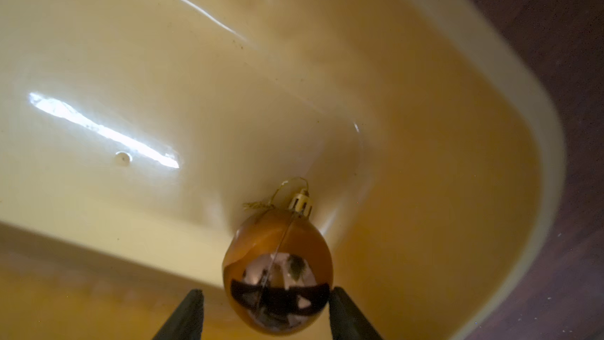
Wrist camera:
How far off are the gripper fingertips from the satin gold ornament? Give it in centimeters. Roughly is fine. Digits only.
2
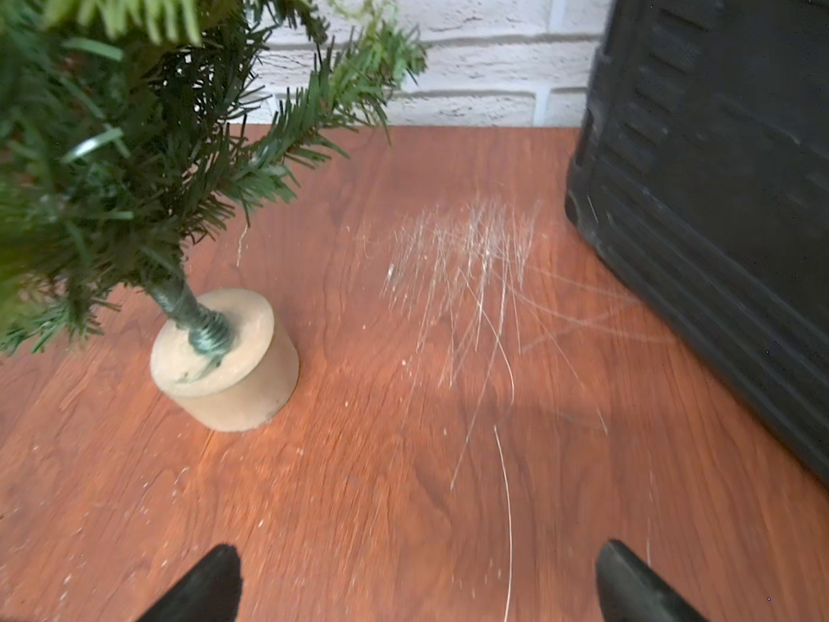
How far off are the gripper fingertips from the black tool case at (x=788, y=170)? Give it in centimeters. Roughly is fine. Digits only.
20
